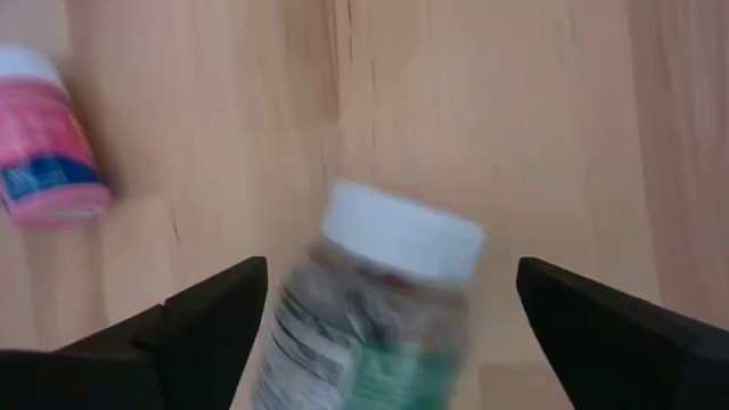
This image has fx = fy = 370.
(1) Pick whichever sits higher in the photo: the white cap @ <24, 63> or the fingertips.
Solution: the white cap @ <24, 63>
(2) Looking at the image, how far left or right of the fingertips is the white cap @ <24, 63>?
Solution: left by 163 mm
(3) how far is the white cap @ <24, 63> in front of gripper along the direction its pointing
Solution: 81 mm
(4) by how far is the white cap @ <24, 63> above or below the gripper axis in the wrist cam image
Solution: up by 58 mm
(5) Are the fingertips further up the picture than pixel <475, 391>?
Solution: yes
